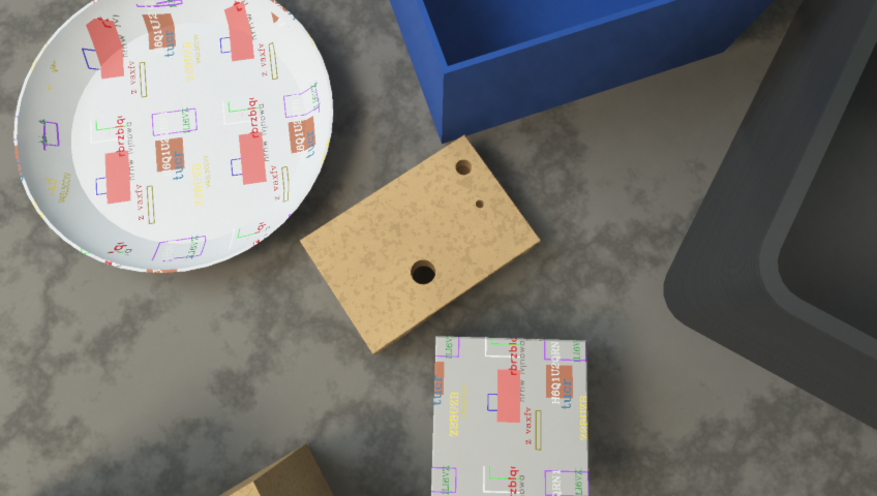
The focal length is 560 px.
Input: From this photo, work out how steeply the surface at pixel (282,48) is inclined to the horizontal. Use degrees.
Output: 41
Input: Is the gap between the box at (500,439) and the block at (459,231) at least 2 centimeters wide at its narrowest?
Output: no
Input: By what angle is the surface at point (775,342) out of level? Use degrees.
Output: 90
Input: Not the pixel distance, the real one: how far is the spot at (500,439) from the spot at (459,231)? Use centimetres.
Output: 11
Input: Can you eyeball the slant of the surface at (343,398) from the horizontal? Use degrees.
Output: 0
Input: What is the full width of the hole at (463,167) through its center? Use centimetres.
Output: 1
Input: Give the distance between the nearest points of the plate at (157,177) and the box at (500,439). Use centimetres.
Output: 11
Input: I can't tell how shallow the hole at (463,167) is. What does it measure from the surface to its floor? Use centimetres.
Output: 1
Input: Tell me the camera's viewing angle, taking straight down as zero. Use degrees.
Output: 10
